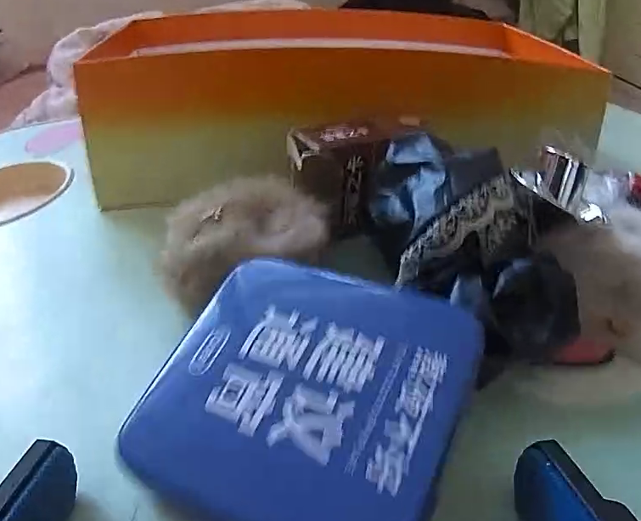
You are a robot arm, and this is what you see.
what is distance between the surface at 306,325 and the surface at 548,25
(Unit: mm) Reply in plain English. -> Around 1270 mm, point to point.
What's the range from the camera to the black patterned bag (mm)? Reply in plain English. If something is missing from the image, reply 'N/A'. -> The black patterned bag sits about 137 mm away.
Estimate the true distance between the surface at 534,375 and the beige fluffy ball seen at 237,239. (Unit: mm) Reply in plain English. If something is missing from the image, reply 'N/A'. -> Somewhere around 96 mm.
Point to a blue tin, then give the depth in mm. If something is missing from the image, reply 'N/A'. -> 313,409, 98 mm
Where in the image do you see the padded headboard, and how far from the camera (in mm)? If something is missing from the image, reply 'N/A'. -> N/A
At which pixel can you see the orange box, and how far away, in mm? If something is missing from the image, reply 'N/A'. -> 339,103, 208 mm
